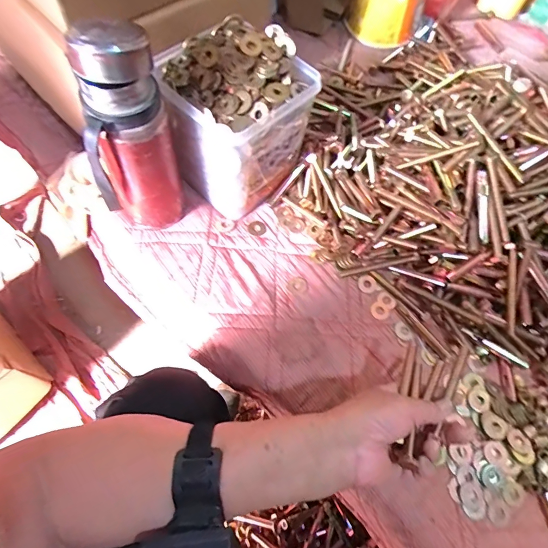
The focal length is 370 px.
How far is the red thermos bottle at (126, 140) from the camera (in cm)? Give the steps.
Opposite edges: (103, 18), (147, 226)
True size ~ 23.6 cm
Apparent size = sqrt((147 - 103)**2 + (226 - 18)**2) = 213 px
Distance = focal length * true size / apparent size = 370 * 23.6 / 213 = 41.0 cm
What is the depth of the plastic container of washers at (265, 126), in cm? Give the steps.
Opposite edges: (238, 17), (238, 219)
True size ~ 26.2 cm
Apparent size = 219 - 17 = 202 px
Distance = focal length * true size / apparent size = 370 * 26.2 / 202 = 48.0 cm
